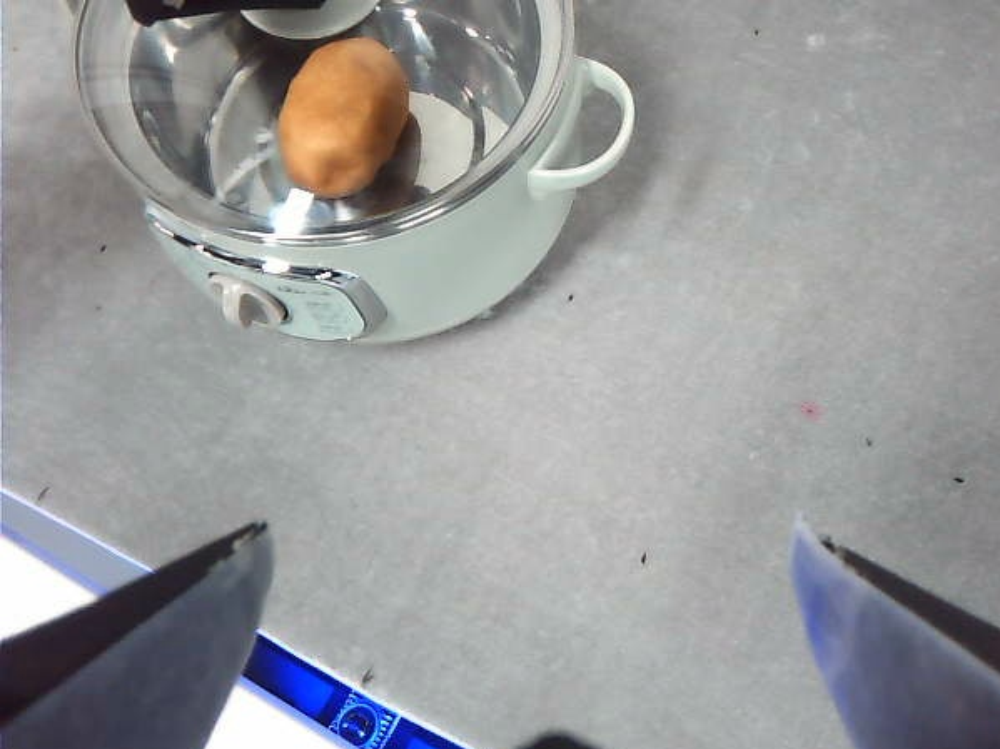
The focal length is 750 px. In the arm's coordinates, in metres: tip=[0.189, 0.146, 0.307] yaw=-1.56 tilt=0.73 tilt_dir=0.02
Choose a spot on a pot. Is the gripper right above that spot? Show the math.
Pot: pixel (403, 259)
Going straight down, the gripper lands at: (546, 634)
Gap right in the picture: about -0.070 m
Gap up in the picture: about 0.164 m
Picture right, in the arm's axes = (cos(yaw), sin(yaw)) = (cos(-1.56), sin(-1.56)) = (0.011, -1.000)
Picture up, in the arm's axes = (-sin(yaw), cos(yaw)) = (1.000, 0.011)
Move = gap right * picture right + gap up * picture up = -0.070 * (0.011, -1.000) + 0.164 * (1.000, 0.011) = (0.163, 0.072) m
Target = tip + move = (0.189, 0.146) + (0.163, 0.072) = (0.352, 0.218) m
Distance to move = sqrt(0.163^2 + 0.072^2) = 0.178 m
Lined up (within 0.02 m)? 0.178 >= 0.02, so no
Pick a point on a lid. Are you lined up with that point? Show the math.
Lid: pixel (184, 95)
Going straight down, the gripper lands at: (546, 634)
Gap right in the picture: about -0.205 m
Gap up in the picture: about 0.281 m
Picture right, in the arm's axes = (cos(yaw), sin(yaw)) = (cos(-1.56), sin(-1.56)) = (0.011, -1.000)
Picture up, in the arm's axes = (-sin(yaw), cos(yaw)) = (1.000, 0.011)
Move = gap right * picture right + gap up * picture up = -0.205 * (0.011, -1.000) + 0.281 * (1.000, 0.011) = (0.279, 0.208) m
Target = tip + move = (0.189, 0.146) + (0.279, 0.208) = (0.468, 0.354) m
Distance to move = sqrt(0.279^2 + 0.208^2) = 0.348 m
Lined up (within 0.02 m)? 0.348 >= 0.02, so no
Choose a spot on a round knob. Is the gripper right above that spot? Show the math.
Round knob: pixel (246, 304)
Going straight down, the gripper lands at: (546, 634)
Gap right in the picture: about -0.151 m
Gap up in the picture: about 0.152 m
Picture right, in the arm's axes = (cos(yaw), sin(yaw)) = (cos(-1.56), sin(-1.56)) = (0.011, -1.000)
Picture up, in the arm's axes = (-sin(yaw), cos(yaw)) = (1.000, 0.011)
Move = gap right * picture right + gap up * picture up = -0.151 * (0.011, -1.000) + 0.152 * (1.000, 0.011) = (0.150, 0.153) m
Target = tip + move = (0.189, 0.146) + (0.150, 0.153) = (0.339, 0.299) m
Distance to move = sqrt(0.150^2 + 0.153^2) = 0.214 m
Lined up (within 0.02 m)? 0.214 >= 0.02, so no
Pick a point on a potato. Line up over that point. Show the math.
Potato: pixel (343, 117)
Going straight down, the gripper lands at: (546, 634)
Gap right in the picture: about -0.106 m
Gap up in the picture: about 0.246 m
Picture right, in the arm's axes = (cos(yaw), sin(yaw)) = (cos(-1.56), sin(-1.56)) = (0.011, -1.000)
Picture up, in the arm's axes = (-sin(yaw), cos(yaw)) = (1.000, 0.011)
Move = gap right * picture right + gap up * picture up = -0.106 * (0.011, -1.000) + 0.246 * (1.000, 0.011) = (0.245, 0.109) m
Target = tip + move = (0.189, 0.146) + (0.245, 0.109) = (0.434, 0.255) m
Distance to move = sqrt(0.245^2 + 0.109^2) = 0.268 m
Lined up before moving (within 0.02 m)? 0.268 >= 0.02, so no
